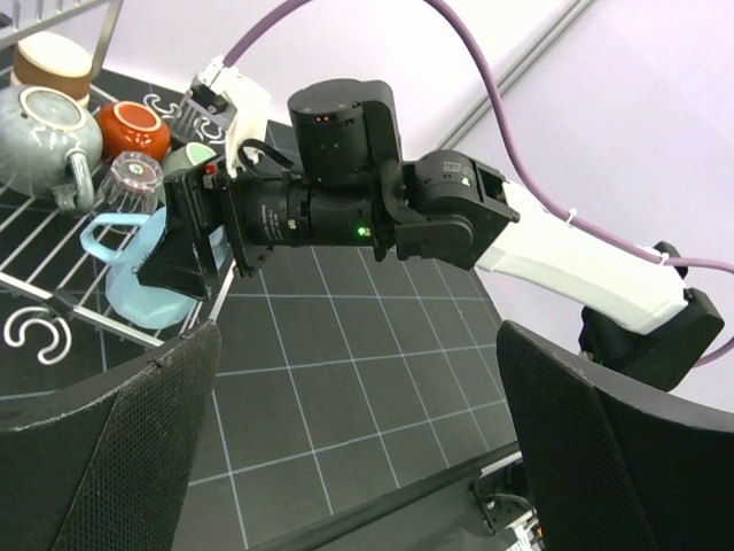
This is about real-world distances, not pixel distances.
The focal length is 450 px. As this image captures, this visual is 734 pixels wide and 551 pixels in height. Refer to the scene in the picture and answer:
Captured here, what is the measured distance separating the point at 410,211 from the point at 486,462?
1.722 ft

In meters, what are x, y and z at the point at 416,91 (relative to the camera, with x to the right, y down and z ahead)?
(0.107, -0.409, 0.984)

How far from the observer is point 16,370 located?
15.65 inches

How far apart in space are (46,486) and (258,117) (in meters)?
0.310

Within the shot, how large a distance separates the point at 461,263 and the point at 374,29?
653mm

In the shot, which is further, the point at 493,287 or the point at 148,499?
the point at 493,287

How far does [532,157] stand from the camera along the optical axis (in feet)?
3.290

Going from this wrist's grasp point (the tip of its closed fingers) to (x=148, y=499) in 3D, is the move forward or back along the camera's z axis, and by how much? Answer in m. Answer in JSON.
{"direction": "back", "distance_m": 0.049}

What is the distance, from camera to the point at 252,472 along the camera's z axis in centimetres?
47.1

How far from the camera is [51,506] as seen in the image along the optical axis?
0.069 m

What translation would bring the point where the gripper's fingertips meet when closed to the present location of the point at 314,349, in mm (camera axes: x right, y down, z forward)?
(-70, 80, 468)

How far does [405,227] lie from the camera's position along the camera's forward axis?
30.9 centimetres

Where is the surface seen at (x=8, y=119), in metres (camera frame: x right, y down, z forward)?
(-0.318, -0.140, 0.394)

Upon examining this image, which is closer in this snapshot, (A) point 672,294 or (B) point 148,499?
(B) point 148,499

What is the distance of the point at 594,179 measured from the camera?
0.905m

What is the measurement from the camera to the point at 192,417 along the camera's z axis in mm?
125

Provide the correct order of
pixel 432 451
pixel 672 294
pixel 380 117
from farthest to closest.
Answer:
pixel 432 451, pixel 672 294, pixel 380 117

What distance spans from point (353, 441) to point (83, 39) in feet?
2.267

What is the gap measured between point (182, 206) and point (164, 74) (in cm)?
55.9

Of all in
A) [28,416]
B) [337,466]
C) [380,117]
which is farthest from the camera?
[337,466]

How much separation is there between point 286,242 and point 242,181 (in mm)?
56

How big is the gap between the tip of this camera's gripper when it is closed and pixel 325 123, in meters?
0.174

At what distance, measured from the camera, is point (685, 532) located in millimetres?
67

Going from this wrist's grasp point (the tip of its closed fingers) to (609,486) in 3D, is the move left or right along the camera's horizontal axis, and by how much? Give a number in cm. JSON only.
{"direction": "right", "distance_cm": 4.9}

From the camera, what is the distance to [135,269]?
383 mm

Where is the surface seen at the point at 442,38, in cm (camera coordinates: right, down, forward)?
(14.8, -47.9, 89.3)

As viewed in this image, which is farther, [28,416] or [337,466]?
[337,466]
